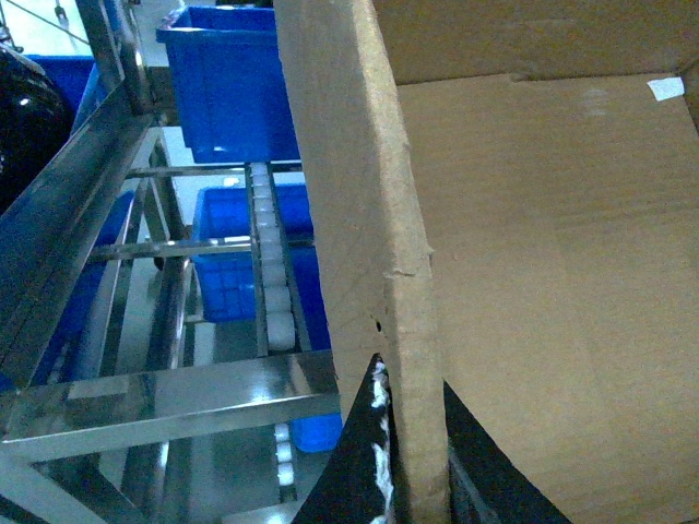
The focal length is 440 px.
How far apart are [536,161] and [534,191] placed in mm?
23

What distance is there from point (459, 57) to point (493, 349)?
7.27 inches

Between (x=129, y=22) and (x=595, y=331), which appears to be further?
(x=129, y=22)

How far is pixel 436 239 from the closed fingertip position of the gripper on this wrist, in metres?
0.182

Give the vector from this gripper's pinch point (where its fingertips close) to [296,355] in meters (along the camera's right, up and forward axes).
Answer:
(-0.057, -0.043, 0.245)

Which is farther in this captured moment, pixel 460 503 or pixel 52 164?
pixel 52 164

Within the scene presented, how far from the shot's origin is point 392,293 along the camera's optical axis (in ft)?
0.237

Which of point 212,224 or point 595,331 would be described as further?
point 212,224

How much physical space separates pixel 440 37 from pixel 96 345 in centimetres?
61.8

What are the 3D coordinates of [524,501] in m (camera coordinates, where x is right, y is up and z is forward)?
(0.023, -0.032, 0.061)

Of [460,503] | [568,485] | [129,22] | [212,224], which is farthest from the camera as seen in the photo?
[212,224]

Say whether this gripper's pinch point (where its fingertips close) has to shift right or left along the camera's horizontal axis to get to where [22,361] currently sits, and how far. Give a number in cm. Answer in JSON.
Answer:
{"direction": "left", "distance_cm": 27.1}

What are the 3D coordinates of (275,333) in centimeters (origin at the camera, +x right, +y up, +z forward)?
(-6.9, -5.2, 36.8)

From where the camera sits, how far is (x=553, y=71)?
307 millimetres

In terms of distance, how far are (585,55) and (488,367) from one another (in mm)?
224

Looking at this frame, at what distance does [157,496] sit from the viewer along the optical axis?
647mm

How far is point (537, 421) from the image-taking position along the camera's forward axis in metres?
0.250

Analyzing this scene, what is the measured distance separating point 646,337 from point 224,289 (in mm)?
779

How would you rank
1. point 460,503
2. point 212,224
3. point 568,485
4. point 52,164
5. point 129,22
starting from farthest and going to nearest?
point 212,224 > point 129,22 > point 52,164 > point 568,485 > point 460,503

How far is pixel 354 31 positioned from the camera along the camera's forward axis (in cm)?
8.1

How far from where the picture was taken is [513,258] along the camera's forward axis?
27.8cm

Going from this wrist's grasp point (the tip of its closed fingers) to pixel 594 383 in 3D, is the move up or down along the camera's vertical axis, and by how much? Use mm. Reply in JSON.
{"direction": "down", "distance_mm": 45}

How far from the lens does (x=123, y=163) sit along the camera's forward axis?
667 millimetres

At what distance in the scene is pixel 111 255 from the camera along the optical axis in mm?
533

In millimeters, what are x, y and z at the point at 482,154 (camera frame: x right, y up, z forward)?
(83, 79, 293)

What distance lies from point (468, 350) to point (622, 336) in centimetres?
10.6

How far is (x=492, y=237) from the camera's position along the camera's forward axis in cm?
27.9
